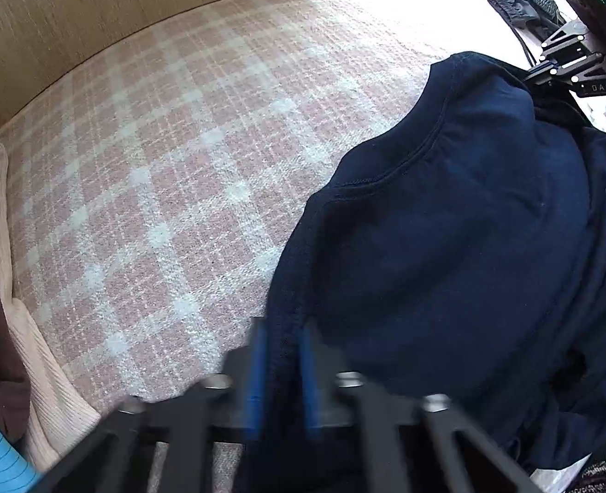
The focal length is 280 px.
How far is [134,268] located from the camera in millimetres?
148

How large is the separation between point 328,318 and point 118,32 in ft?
1.041

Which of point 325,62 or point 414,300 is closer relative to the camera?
point 414,300

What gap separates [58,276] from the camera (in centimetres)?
14.0

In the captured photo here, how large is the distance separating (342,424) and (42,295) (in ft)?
0.680

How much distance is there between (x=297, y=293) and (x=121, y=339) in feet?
0.357

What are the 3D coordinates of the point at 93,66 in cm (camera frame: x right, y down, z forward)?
(-21.0, -18.8, 18.5)

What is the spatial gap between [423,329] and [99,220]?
0.209 metres

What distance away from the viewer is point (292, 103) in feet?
0.607

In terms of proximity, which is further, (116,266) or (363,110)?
(363,110)

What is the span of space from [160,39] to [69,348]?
0.281m

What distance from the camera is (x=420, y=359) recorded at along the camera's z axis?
0.132 m

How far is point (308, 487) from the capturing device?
0.111 m

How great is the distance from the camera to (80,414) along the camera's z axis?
0.108 meters

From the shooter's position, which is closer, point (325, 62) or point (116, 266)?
point (116, 266)

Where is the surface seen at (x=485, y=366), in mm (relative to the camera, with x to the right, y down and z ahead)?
(109, 69, 130)

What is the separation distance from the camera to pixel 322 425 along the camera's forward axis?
0.063 meters

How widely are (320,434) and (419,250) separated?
0.374 ft

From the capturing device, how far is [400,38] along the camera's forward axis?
220mm

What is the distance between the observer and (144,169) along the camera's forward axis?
0.164m

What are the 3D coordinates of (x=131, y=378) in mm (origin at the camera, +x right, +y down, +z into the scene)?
(-97, 76, 127)
